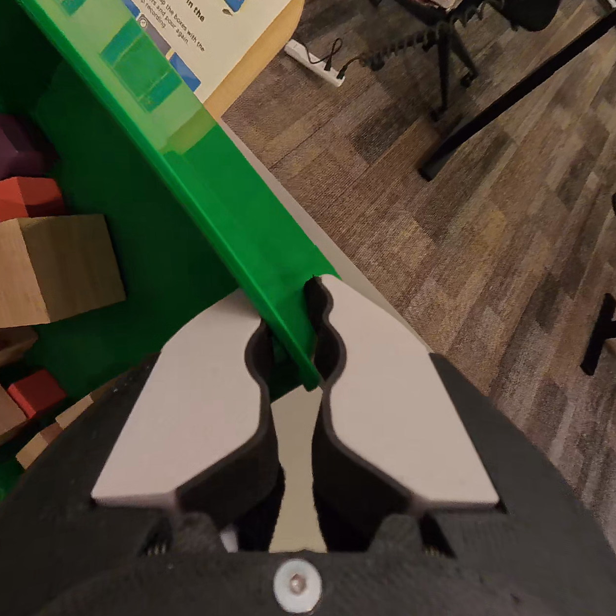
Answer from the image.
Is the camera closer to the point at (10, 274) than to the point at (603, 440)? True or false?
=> true
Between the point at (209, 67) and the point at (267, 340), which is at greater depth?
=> the point at (209, 67)
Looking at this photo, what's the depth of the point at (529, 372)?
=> 184.3 centimetres
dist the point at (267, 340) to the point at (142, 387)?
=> 3.3 centimetres
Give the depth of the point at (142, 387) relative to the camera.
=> 8.2 centimetres
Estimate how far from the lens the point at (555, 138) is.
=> 247.4 centimetres
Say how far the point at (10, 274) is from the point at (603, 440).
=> 248.1 centimetres
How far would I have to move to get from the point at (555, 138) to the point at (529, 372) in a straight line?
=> 154.6 centimetres
